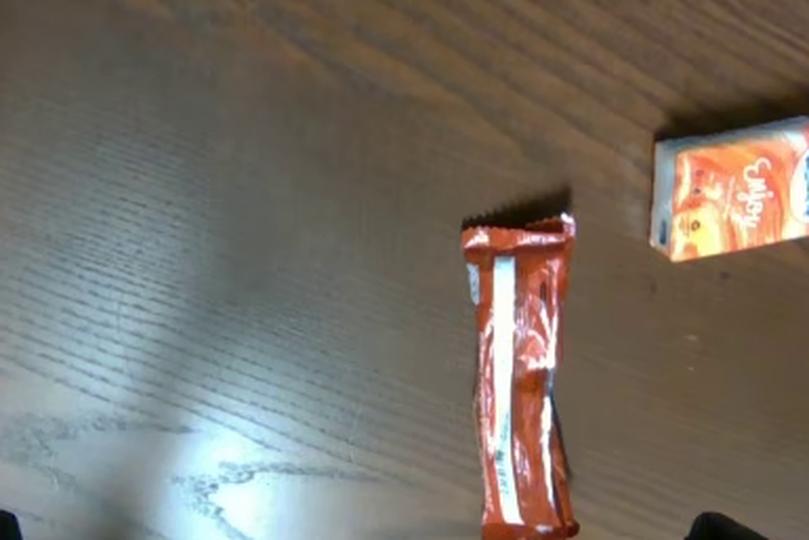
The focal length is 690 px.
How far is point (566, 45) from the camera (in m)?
0.300
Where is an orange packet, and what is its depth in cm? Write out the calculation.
Position in the image: (738, 181)
Edge pixels: (734, 133), (754, 247)
Apparent size = √((754 − 734)² + (247 − 133)²) = 116 px
Actual size ≈ 5.2 cm
Distance from the camera = focal length × actual size ÷ apparent size = 690 × 5.2 ÷ 116 = 30.9 cm
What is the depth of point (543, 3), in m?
0.293
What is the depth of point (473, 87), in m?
0.302
